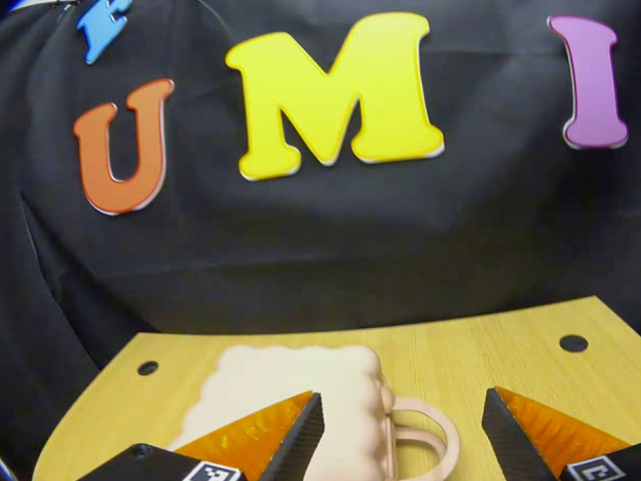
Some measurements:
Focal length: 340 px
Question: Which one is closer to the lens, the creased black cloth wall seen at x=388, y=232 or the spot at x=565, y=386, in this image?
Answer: spot at x=565, y=386

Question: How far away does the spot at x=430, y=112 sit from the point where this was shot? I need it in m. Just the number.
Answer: 0.455

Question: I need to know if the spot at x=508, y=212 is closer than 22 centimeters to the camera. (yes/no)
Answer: no

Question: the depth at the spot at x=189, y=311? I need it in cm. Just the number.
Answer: 68.6

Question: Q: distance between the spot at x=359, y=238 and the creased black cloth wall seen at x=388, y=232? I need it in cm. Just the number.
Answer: 5.2

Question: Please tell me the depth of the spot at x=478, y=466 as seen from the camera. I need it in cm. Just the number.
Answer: 27.2

